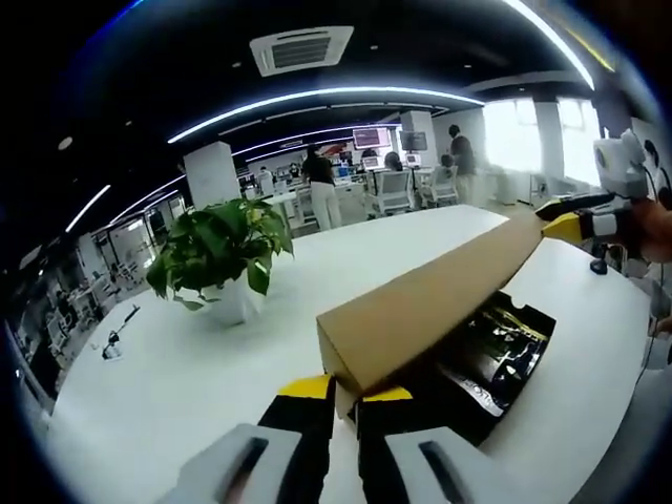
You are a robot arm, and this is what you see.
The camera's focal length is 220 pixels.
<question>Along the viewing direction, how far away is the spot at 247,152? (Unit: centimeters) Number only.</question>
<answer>485.5</answer>
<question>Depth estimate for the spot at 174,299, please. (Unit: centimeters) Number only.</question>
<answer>43.1</answer>
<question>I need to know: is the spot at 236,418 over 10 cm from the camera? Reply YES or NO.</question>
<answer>YES</answer>
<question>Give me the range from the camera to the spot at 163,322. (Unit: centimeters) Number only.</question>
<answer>54.3</answer>
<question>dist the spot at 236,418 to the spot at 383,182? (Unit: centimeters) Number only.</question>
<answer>267.7</answer>
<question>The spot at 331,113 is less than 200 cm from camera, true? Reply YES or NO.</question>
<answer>NO</answer>
